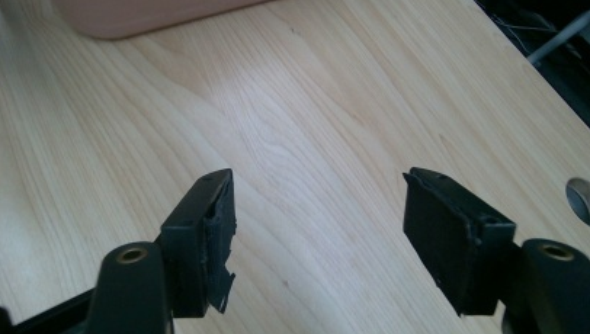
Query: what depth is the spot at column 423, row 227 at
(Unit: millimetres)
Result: roughly 90 mm
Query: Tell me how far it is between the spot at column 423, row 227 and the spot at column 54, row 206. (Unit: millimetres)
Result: roughly 191 mm
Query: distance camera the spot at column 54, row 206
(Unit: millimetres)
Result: roughly 174 mm
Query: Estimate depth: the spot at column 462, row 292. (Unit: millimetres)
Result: roughly 73 mm
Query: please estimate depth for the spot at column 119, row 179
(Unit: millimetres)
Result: roughly 189 mm
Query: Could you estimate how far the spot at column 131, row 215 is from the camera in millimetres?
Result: roughly 183 mm
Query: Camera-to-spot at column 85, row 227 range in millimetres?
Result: roughly 174 mm
